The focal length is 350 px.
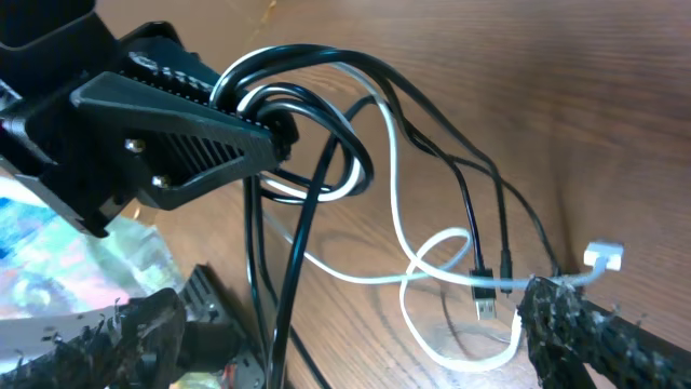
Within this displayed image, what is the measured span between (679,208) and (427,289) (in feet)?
0.687

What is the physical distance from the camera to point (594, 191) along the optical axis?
0.291 m

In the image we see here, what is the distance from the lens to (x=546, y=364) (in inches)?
3.34

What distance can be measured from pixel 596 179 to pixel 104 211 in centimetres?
35.2

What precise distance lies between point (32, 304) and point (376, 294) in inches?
35.06

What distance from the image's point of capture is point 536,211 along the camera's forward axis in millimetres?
315

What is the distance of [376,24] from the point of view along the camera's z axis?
1.890 feet

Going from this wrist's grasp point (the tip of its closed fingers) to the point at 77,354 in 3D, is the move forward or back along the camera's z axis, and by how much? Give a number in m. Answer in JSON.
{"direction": "back", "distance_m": 0.033}

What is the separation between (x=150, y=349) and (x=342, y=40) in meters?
0.626

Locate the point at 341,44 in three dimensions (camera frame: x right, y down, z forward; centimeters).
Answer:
(-0.1, -26.4, 62.3)

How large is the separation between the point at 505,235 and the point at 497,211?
27 millimetres

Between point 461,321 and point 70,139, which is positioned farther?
point 461,321

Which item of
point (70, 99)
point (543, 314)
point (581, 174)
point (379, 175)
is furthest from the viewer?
point (379, 175)

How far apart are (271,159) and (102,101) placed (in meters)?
0.065

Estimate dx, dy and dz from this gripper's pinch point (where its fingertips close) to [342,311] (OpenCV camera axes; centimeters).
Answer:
(0.1, 10.6, 32.1)

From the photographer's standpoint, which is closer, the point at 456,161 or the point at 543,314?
the point at 543,314

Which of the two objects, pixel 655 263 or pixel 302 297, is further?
pixel 302 297

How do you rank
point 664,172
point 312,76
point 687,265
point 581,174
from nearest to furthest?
1. point 687,265
2. point 664,172
3. point 581,174
4. point 312,76

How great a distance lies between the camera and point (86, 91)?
0.130 meters

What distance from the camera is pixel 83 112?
132 millimetres

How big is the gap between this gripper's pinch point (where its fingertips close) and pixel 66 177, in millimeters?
126

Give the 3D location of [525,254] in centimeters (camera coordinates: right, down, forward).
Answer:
(16.2, 5.5, 30.9)

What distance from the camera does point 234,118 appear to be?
0.133m

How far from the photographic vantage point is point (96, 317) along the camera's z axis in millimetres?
374

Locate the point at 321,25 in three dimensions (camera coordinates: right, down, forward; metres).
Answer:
(-0.042, -0.334, 0.697)

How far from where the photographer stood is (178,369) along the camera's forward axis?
0.397 m

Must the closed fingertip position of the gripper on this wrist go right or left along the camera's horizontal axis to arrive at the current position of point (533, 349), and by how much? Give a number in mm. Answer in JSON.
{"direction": "right", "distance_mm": 50}
